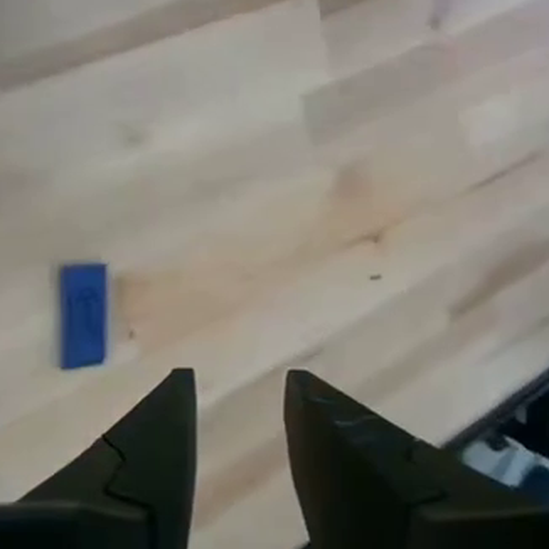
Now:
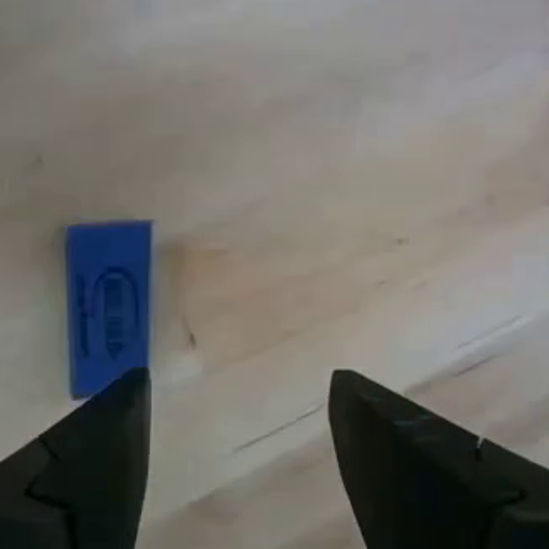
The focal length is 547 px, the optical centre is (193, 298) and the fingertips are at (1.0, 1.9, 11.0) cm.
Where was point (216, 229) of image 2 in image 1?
[142, 269]
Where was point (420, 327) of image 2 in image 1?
[273, 327]
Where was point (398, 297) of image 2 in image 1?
[255, 308]
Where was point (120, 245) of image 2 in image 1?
[89, 278]
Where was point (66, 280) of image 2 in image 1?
[60, 298]
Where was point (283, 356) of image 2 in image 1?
[189, 345]
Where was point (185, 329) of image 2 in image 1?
[127, 327]
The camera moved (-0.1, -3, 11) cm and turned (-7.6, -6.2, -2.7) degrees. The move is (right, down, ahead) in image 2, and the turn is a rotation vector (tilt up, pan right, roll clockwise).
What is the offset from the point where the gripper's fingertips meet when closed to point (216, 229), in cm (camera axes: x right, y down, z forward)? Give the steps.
Same point in image 1: (142, 269)
Lens distortion: small
Corrected for the turn = (142, 269) rotated by (7.6, 6.2, 2.7) degrees = (204, 195)
Parallax in y = 195 - 229 = -34 px
Pixels from centre = 195 - 298 = -103 px
Depth = (focal length × move down - pixels from centre × move ahead) / parallax = (547 × (-3) - (-103) × 11) / (-34) = (-1641 - (-1133)) / (-34) = -508 / (-34) = 14.9 cm
Right of the camera = (x - centre x) × depth / focal length = (216 - 193) × 14.9 / 547 = 0.6 cm
Down from the camera = (y - centre y) × depth / focal length = (229 - 298) × 14.9 / 547 = -1.9 cm
Offset = (right, down, depth) - fingertips = (0.6, -1.9, 14.9) - (1.0, 1.9, 11.0) = (-0.4, -3.8, 3.9) cm
Would the fingertips close on that exact spot? no
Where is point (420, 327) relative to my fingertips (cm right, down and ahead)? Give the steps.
Same point in image 1: (273, 327)
Lens distortion: small
Corrected for the turn = (273, 327) rotated by (7.6, 6.2, 2.7) degrees = (335, 259)
Parallax in x = 335 - 420 = -85 px
Pixels from centre = 335 - 193 = 142 px
Depth = (focal length × move right - pixels from centre × move ahead) / parallax = (547 × (-0.1) - 142 × 11) / (-85) = (-54.7 - 1562) / (-85) = -1616.7 / (-85) = 19.0 cm
Right of the camera = (x - centre x) × depth / focal length = (420 - 193) × 19.0 / 547 = 7.9 cm
Down from the camera = (y - centre y) × depth / focal length = (327 - 298) × 19.0 / 547 = 1.0 cm
Offset = (right, down, depth) - fingertips = (7.9, 1.0, 19.0) - (1.0, 1.9, 11.0) = (6.9, -0.9, 8.0) cm
Would the fingertips close on that exact spot? no
